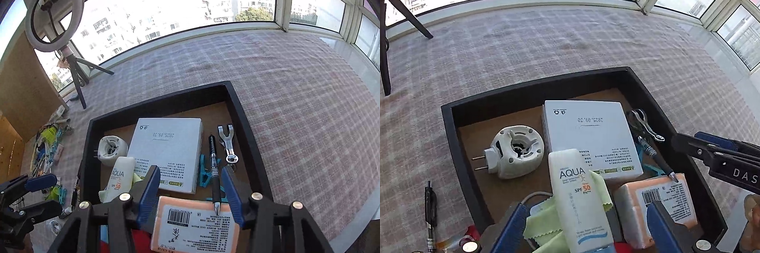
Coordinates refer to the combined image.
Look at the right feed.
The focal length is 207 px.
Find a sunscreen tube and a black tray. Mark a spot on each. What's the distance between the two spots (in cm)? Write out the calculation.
Sunscreen tube: at (580, 207), depth ~ 19.8 cm
Black tray: at (450, 129), depth ~ 20.0 cm
Gap in the image plane ~ 17.0 cm
Depth gap = 20.0 - 19.8 = 0.2 cm
Total distance = sqrt(gap in the image plane**2 + depth gap**2) = sqrt(17.0**2 + 0.2**2) = 17.0 cm
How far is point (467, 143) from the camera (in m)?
0.245
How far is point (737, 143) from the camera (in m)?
0.194
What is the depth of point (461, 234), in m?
0.195
